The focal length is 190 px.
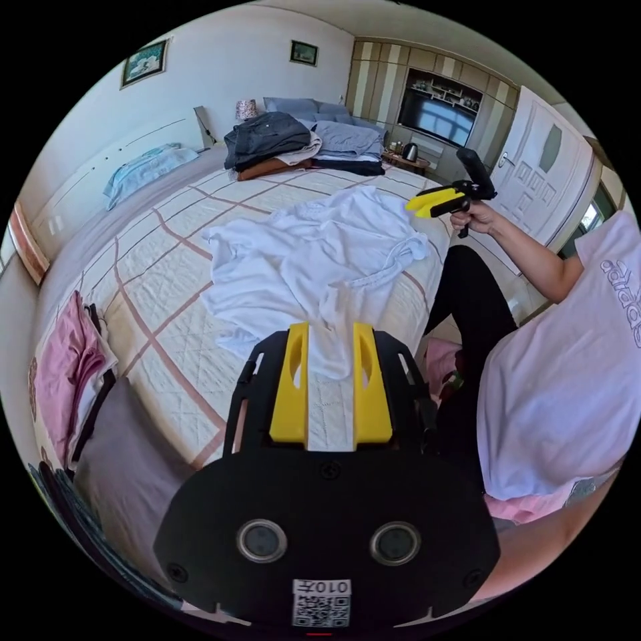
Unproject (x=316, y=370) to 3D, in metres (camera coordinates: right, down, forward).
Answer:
(-0.007, 0.055, 0.232)

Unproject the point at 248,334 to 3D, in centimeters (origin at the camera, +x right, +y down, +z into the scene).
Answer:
(-10.2, 1.1, 24.7)

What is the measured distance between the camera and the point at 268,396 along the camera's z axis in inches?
2.95

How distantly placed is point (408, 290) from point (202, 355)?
0.351m

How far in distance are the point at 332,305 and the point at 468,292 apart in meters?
0.463

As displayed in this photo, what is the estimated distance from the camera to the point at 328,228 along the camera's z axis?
374 millimetres

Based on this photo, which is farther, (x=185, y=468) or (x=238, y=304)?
(x=238, y=304)

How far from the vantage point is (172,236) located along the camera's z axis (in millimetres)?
357

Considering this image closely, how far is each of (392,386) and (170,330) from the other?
31.7 cm

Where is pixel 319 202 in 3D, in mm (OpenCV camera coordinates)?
(-8, -332, 438)

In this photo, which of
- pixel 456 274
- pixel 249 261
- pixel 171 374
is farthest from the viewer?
pixel 456 274

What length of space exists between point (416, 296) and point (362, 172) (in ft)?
2.129

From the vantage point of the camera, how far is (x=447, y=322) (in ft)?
3.317

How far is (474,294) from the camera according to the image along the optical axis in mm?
438

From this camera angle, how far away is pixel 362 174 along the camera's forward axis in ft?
2.007

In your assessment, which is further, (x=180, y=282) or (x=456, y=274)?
(x=456, y=274)

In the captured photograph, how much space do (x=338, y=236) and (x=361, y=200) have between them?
175mm

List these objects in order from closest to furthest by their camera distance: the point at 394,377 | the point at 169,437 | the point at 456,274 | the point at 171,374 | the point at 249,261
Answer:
the point at 394,377, the point at 169,437, the point at 171,374, the point at 249,261, the point at 456,274

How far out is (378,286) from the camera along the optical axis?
1.010 ft

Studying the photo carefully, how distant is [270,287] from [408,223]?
390 millimetres

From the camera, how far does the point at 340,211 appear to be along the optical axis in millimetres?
412

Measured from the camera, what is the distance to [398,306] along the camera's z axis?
0.296m
